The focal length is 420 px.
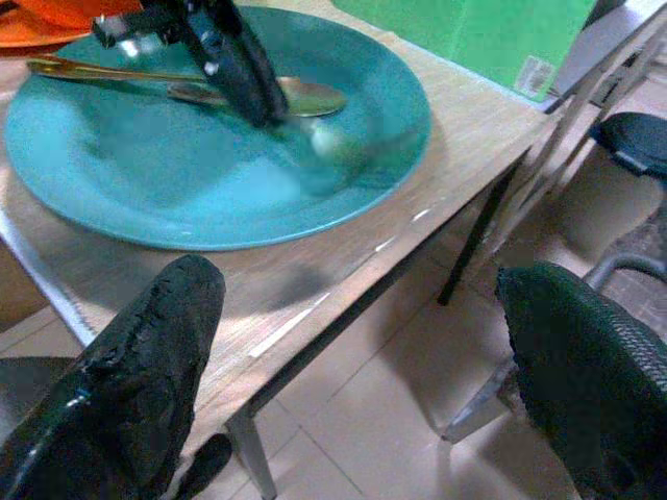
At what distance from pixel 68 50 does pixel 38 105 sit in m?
0.049

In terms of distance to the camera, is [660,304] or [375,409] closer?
[660,304]

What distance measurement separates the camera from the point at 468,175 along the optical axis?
0.833 feet

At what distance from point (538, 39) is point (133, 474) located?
1.154ft

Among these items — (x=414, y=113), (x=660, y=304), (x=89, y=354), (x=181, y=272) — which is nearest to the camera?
(x=89, y=354)

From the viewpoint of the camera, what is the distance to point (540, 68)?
31.0cm

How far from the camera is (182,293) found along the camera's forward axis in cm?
8.2

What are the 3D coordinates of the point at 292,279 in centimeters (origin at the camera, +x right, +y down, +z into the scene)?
(-1.8, 1.5, 19.7)

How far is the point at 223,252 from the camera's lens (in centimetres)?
20.3

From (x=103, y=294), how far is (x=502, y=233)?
0.780 meters

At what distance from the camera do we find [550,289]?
0.264ft

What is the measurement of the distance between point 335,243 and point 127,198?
105 mm

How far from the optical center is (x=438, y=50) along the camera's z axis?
0.359 m

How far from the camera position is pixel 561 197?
3.459ft

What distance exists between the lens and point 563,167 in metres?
1.028

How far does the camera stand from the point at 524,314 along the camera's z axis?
89 millimetres

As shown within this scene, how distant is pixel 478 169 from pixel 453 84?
0.321ft

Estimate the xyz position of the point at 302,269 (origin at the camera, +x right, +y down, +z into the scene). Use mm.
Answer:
(-13, 10, 201)

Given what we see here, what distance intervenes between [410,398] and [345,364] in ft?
0.464

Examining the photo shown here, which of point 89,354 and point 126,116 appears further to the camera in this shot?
point 126,116

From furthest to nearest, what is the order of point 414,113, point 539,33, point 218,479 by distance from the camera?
point 218,479, point 539,33, point 414,113

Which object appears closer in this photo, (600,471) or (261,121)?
(600,471)

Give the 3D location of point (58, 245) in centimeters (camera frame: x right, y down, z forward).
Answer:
(-12.8, -0.1, 19.8)
